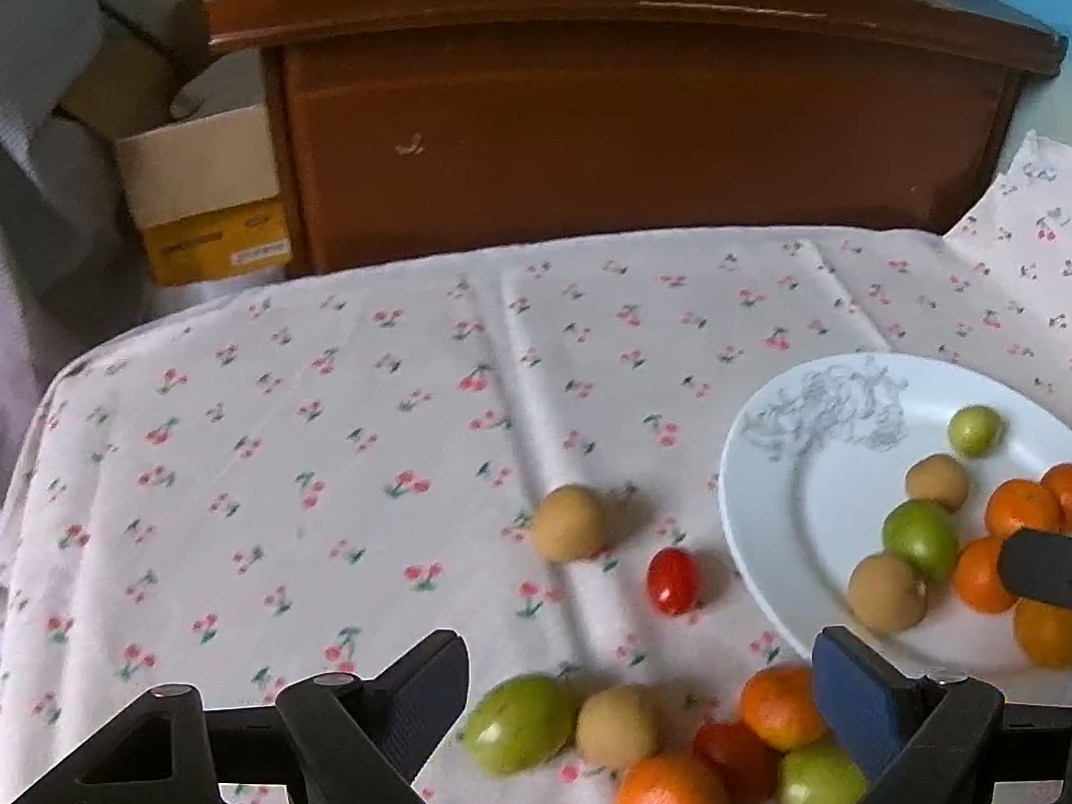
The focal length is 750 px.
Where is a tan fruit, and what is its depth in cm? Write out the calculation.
Position in the image: (568, 523)
Opposite edges: (529, 526), (608, 522)
Size in pixels = sqrt((608 - 529)**2 + (526 - 522)**2) = 79 px
Real size ~ 2.8 cm
Distance from the camera = focal length * real size / size in pixels = 750 * 2.8 / 79 = 26.6 cm
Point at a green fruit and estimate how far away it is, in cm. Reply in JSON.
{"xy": [521, 720], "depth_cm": 20.6}
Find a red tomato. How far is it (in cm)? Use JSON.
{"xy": [674, 580], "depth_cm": 25.5}
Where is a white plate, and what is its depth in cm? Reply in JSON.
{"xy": [782, 493], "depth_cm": 29.2}
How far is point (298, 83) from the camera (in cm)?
30.0
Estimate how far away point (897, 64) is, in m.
0.37
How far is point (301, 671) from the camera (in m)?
0.23
